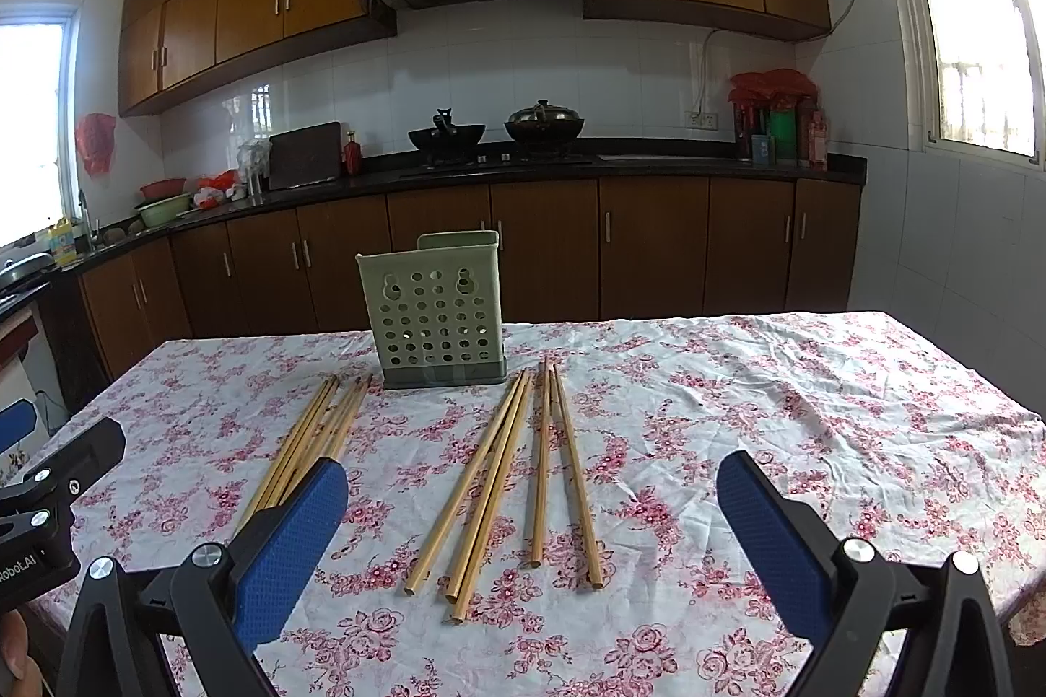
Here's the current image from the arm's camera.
Q: Picture-wise, does getting the cloth seen at (636, 687) to the perforated holder seen at (432, 300) require moving it down or up?
(1) up
(2) down
A: 1
Q: From the camera's view, to reach the perforated holder seen at (432, 300), which way must the cloth seen at (636, 687) travel horizontally?
(1) left
(2) right
A: 1
Q: relative to the camera, is the perforated holder seen at (432, 300) farther or closer than the cloth seen at (636, 687)?
(1) farther
(2) closer
A: 1
Q: Is the perforated holder seen at (432, 300) small enough across to fit between gripper fingers set to 30 cm?
(1) No
(2) Yes
A: 2
